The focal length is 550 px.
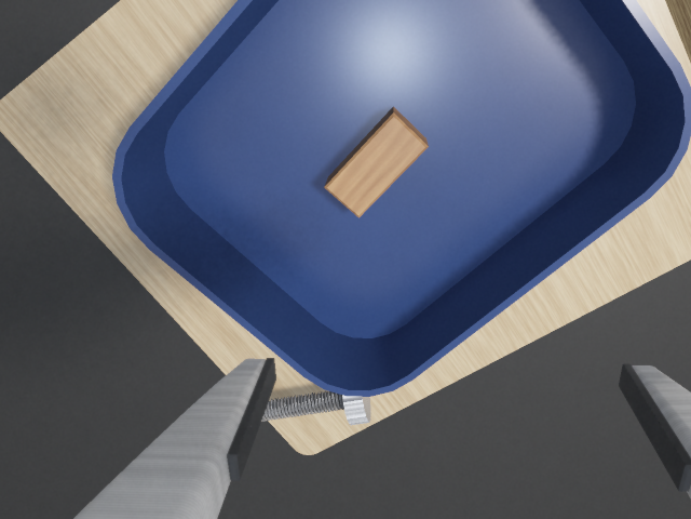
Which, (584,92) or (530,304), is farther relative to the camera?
(530,304)

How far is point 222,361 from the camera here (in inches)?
16.80

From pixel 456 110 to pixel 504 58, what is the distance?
1.59 inches

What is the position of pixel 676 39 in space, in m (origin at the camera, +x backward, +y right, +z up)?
(-0.312, 0.194, 0.129)

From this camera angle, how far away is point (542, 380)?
16.31 inches

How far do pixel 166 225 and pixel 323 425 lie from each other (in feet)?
0.68

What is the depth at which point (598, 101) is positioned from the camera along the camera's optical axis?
1.070 ft

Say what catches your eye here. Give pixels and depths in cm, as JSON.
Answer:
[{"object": "block", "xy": [376, 162], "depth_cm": 32.5}, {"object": "bolt", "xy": [317, 404], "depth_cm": 40.6}, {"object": "bin", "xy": [457, 225], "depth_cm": 36.5}]

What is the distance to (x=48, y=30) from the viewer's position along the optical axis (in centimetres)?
34.0

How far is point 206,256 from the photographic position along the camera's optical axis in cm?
35.0

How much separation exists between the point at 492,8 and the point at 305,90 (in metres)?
0.12

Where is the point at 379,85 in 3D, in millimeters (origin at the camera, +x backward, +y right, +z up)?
(-333, 21, 104)

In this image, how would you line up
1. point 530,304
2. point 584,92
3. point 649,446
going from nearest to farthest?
point 584,92, point 530,304, point 649,446

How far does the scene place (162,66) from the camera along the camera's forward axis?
13.47 inches

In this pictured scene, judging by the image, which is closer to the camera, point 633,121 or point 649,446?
point 633,121

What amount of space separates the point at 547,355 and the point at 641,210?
0.12 metres

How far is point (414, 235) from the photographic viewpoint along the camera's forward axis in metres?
0.37

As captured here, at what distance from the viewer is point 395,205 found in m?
0.36
